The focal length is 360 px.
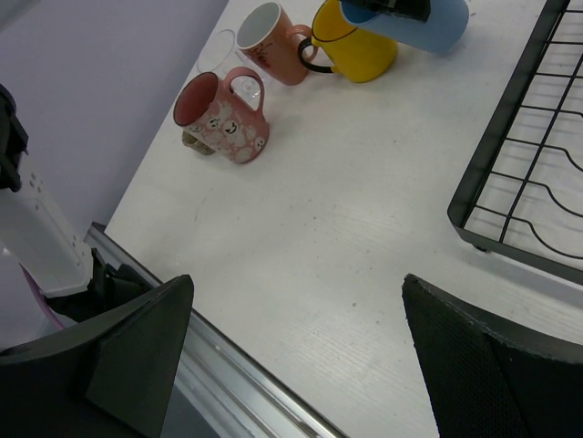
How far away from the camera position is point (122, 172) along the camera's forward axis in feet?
2.55

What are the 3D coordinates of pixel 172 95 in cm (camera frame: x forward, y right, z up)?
(80.5, -28.5, 29.2)

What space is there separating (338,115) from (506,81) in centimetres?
20.3

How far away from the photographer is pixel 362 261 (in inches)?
15.71

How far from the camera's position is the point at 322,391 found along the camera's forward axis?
0.37 m

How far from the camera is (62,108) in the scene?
2.173ft

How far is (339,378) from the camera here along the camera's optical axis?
0.37m

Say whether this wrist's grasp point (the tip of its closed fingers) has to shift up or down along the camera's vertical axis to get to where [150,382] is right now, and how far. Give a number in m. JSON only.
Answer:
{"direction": "down", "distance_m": 0.029}

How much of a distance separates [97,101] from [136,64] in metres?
0.11

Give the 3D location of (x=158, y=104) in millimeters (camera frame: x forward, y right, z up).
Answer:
(788, -312, 266)

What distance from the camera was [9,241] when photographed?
360 millimetres

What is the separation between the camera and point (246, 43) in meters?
0.51

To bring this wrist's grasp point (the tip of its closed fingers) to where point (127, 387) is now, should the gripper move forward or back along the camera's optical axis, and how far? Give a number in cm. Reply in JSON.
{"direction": "back", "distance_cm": 5.7}

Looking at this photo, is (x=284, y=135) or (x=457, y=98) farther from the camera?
(x=284, y=135)

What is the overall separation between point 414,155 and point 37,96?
65.5 cm

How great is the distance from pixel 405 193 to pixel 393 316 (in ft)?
0.44

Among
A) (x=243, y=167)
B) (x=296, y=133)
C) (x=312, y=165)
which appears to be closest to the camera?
(x=312, y=165)

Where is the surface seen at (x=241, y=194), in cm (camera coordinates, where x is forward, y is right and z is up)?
(54.7, -8.7, 4.5)

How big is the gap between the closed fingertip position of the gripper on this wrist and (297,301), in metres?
0.29

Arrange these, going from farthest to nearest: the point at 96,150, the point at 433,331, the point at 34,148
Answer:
the point at 96,150 → the point at 34,148 → the point at 433,331

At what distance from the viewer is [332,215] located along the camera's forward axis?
1.449 ft

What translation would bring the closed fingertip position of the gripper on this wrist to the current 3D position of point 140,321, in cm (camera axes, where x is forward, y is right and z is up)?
(-5.0, -4.3, -0.9)

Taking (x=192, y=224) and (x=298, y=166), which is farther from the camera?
(x=192, y=224)

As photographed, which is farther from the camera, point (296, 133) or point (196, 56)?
point (196, 56)

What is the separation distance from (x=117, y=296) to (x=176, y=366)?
453 millimetres

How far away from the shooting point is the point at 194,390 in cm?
46.0

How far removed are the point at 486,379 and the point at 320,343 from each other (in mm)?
328
